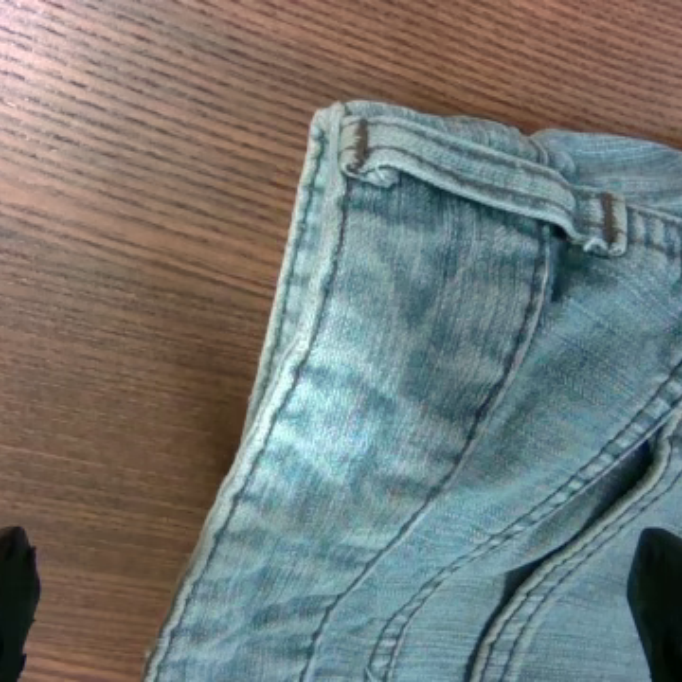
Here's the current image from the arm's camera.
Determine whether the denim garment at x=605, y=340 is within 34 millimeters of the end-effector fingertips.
No.
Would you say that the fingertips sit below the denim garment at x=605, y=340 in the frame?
Yes.
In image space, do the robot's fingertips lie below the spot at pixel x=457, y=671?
No.
